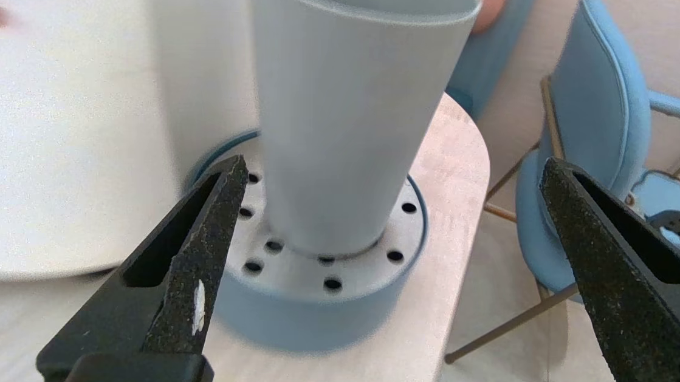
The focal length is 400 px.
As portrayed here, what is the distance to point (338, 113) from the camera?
0.456 ft

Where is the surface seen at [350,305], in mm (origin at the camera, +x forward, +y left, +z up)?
(193, -6, -55)

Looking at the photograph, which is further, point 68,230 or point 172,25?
point 68,230

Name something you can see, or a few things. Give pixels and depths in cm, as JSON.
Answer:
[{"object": "blue chair", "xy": [606, 161], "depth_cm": 55.5}, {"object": "cup", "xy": [347, 106], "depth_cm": 13.6}]

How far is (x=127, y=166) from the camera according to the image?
18.4cm

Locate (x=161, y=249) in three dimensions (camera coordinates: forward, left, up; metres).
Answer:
(0.095, 0.042, -0.014)

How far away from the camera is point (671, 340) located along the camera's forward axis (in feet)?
0.223

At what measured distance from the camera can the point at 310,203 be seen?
176 mm

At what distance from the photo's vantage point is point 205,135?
209 mm

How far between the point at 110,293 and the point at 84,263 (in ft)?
0.529

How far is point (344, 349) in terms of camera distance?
216 mm

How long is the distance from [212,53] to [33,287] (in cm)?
15.5

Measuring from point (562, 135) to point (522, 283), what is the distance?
67.7 centimetres

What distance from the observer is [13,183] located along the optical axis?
174 mm

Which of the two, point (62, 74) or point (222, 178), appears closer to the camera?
point (222, 178)

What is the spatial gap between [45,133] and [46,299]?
10.0cm

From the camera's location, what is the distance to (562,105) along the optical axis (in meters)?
0.745

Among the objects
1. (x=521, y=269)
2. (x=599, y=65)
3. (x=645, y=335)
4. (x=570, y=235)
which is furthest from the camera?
(x=521, y=269)
